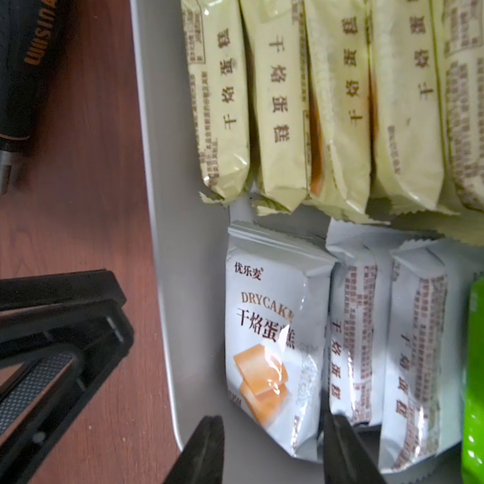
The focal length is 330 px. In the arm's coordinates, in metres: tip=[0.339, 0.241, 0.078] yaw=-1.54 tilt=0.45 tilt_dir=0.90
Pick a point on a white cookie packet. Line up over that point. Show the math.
White cookie packet: at (275, 340)
Going straight down, the gripper lands at: (306, 388)
Offset right in the picture ~ -0.013 m
Offset up in the picture ~ 0.014 m
Picture right, in the arm's axes = (cos(yaw), sin(yaw)) = (cos(-1.54), sin(-1.54)) = (0.031, -1.000)
Picture up, in the arm's axes = (-sin(yaw), cos(yaw)) = (1.000, 0.031)
Move = offset right * picture right + offset up * picture up = -0.013 * (0.031, -1.000) + 0.014 * (1.000, 0.031) = (0.014, 0.013) m
Goal = tip + move = (0.339, 0.241) + (0.014, 0.013) = (0.353, 0.254) m
Distance to move = sqrt(0.014**2 + 0.013**2) = 0.019 m
Lined up before the move (within 0.02 m)? 0.019 < 0.02, so yes
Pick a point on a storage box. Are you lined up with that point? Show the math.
Storage box: at (172, 287)
Going straight down, the gripper lands at: (306, 388)
Offset right in the picture ~ -0.049 m
Offset up in the picture ~ 0.033 m
Picture right, in the arm's axes = (cos(yaw), sin(yaw)) = (cos(-1.54), sin(-1.54)) = (0.031, -1.000)
Picture up, in the arm's axes = (-sin(yaw), cos(yaw)) = (1.000, 0.031)
Move = offset right * picture right + offset up * picture up = -0.049 * (0.031, -1.000) + 0.033 * (1.000, 0.031) = (0.031, 0.050) m
Goal = tip + move = (0.339, 0.241) + (0.031, 0.050) = (0.370, 0.291) m
Distance to move = sqrt(0.031**2 + 0.050**2) = 0.059 m
Lined up (within 0.02 m)? 0.059 >= 0.02, so no
